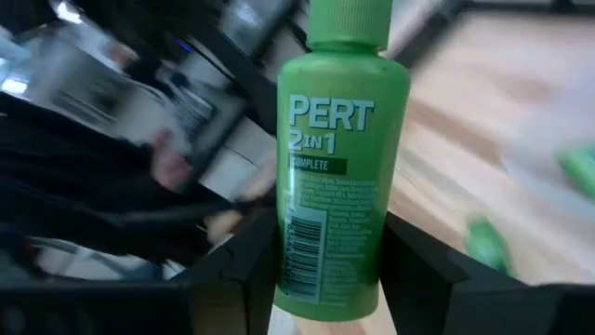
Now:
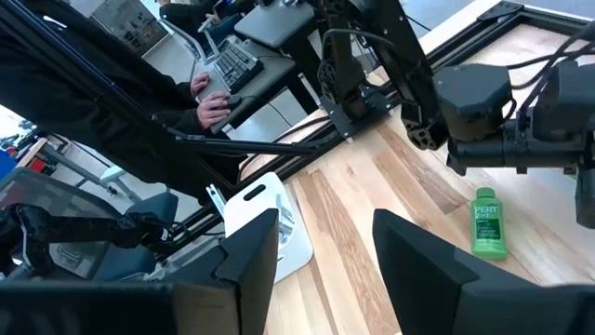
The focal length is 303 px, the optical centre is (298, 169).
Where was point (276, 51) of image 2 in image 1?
[226, 92]
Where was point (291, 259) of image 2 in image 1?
out of view
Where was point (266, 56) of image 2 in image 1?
[218, 97]
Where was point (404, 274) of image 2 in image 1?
on the gripper
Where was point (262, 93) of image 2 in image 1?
[221, 140]
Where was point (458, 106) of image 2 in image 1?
moved
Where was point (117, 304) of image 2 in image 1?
on the gripper
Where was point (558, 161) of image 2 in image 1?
moved
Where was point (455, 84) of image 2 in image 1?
moved
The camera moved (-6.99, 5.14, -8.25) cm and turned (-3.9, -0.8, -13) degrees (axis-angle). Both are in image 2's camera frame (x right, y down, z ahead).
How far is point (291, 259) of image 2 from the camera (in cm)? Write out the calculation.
Same point in image 1: out of view, so can't triangulate
Estimated depth ~ 52.1 cm
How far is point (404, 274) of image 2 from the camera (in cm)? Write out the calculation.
Same point in image 1: it moves with the camera, so can't triangulate
Estimated depth ~ 8.1 cm
